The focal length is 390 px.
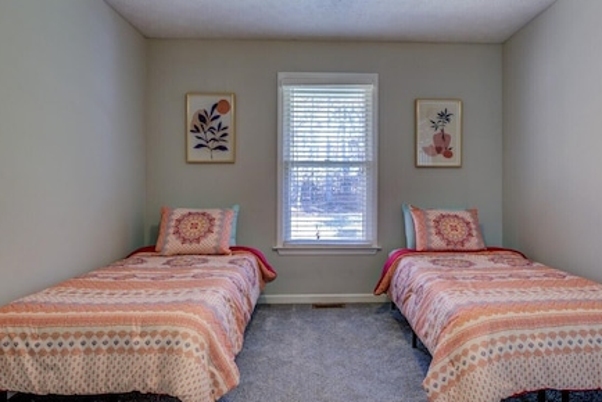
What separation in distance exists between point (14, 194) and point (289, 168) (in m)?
2.09

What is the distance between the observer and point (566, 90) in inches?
105

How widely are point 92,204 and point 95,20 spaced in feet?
4.36

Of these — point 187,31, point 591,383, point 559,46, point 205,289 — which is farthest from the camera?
point 187,31

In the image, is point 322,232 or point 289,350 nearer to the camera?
point 289,350

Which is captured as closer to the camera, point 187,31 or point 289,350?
point 289,350

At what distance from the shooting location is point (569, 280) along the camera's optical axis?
2.21 m

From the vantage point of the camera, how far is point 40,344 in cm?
182

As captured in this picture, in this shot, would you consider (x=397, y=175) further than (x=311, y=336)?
Yes

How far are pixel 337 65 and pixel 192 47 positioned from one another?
1.38 meters

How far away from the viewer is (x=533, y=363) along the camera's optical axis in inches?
63.4

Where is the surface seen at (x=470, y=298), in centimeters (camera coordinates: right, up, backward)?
(86, -49, -192)

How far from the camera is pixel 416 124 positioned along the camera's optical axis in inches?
144

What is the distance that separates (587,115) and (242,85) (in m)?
2.83

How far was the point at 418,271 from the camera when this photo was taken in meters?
2.66

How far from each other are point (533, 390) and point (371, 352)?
1.17 m

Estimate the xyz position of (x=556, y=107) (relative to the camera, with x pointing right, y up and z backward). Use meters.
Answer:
(1.95, 0.71, -2.78)

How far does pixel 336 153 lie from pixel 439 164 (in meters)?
1.00

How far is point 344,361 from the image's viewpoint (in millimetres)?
2524

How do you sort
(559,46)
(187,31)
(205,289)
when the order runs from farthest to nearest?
(187,31)
(559,46)
(205,289)

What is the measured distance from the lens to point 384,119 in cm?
366

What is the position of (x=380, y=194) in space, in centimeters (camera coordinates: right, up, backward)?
(78, 7, -369)

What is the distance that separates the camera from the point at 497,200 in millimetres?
3684
